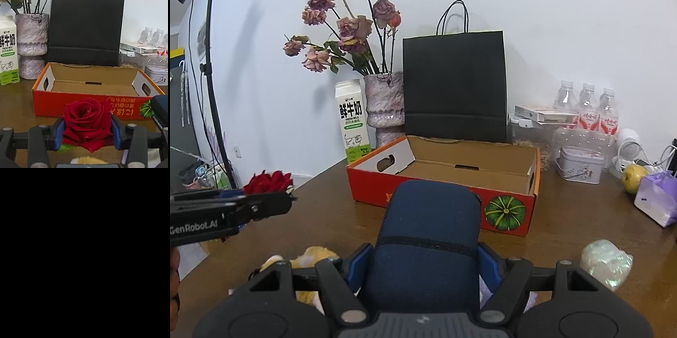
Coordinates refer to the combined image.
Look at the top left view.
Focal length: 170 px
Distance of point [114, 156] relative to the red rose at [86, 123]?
19.6 cm
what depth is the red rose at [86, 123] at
I'd estimate 12.9 cm.
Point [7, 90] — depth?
49.4 cm or so.
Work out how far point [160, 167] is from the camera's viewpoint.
5.7 cm.
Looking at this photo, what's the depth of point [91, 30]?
Its depth is about 54.5 cm.
